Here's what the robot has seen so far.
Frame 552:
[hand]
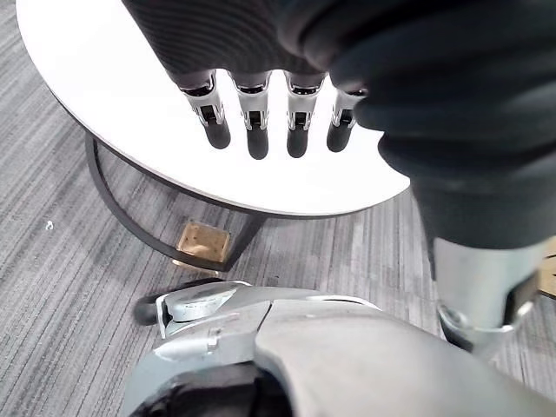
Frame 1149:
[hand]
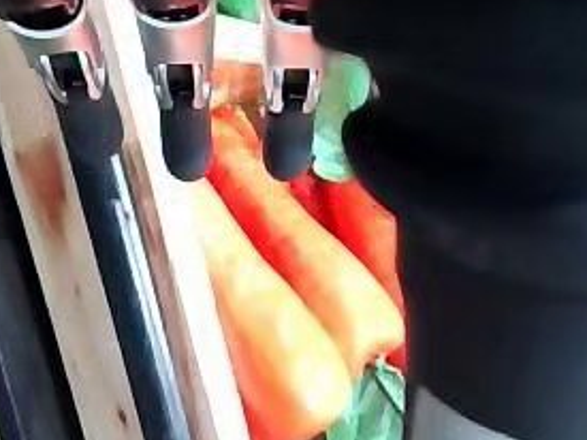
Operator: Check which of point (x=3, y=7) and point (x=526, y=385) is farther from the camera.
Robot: Point (x=3, y=7) is deeper.
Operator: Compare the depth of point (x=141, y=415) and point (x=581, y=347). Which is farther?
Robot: I think point (x=141, y=415).
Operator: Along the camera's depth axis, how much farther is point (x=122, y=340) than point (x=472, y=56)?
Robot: That's about 16.2 cm.
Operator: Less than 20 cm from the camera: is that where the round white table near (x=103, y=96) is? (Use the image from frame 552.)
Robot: No
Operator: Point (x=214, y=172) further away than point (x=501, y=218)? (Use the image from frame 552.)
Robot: Yes
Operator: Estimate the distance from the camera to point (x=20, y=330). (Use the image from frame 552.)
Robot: Depth: 47.4 cm.
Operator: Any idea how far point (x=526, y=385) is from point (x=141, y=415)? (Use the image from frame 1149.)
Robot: 17.9 cm or so.
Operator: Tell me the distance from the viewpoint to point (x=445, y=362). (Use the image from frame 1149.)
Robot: 7.0 cm, roughly.
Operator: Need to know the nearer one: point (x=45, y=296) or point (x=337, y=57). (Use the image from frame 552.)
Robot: It's point (x=337, y=57).
